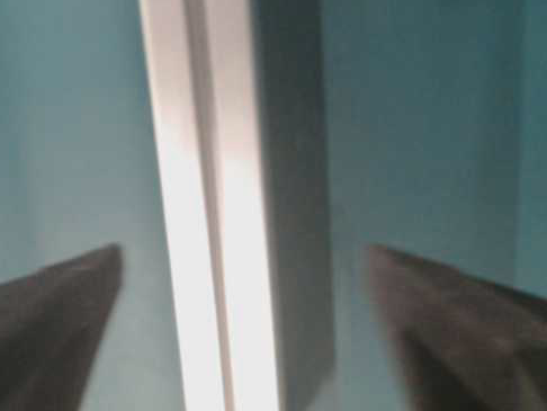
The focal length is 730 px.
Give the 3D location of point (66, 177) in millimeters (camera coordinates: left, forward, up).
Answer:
(76, 268, 10)

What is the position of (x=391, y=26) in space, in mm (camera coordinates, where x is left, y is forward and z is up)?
(-39, 248, 60)

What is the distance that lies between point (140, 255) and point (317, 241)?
0.223 feet

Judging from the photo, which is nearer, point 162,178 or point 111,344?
point 162,178

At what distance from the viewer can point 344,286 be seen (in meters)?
0.28

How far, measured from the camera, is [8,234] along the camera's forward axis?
27.5 centimetres

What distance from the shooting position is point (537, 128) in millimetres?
257

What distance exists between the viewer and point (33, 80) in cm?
25.7

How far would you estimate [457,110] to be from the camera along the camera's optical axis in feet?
0.84

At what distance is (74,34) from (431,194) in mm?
138

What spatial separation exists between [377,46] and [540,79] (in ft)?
0.18

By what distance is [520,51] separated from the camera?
0.819 ft

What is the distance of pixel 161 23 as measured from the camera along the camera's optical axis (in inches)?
8.79

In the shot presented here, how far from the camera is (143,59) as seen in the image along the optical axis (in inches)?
9.99

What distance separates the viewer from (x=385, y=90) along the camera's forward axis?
25.5 cm

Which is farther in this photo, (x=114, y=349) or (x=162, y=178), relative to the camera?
(x=114, y=349)

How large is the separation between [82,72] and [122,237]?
63mm

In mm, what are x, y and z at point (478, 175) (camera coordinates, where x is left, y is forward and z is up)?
(-73, 264, 11)

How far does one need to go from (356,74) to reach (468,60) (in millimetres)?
38

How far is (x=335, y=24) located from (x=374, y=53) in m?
0.02
